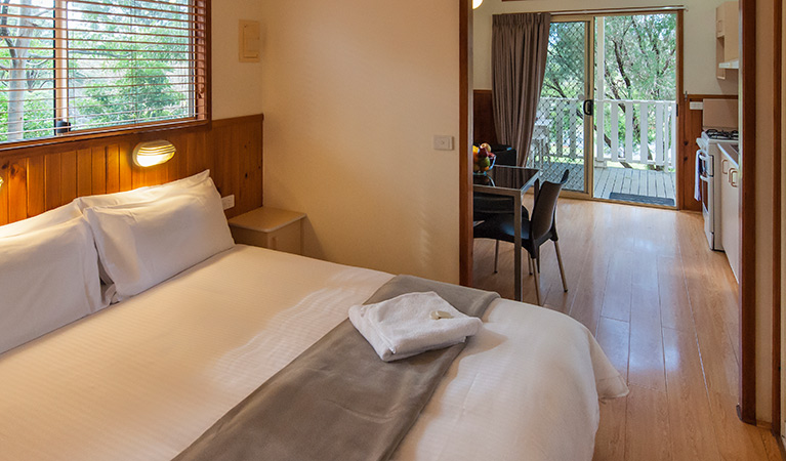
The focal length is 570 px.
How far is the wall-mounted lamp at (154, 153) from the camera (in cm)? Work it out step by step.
Edges: (132, 156), (176, 150)
Actual size ≈ 22.6 cm
Size in the image = √((176 − 132)² + (156 − 150)²) = 44 px
Distance from the camera = focal length × actual size ÷ size in the image = 570 × 22.6 ÷ 44 = 292.8 cm
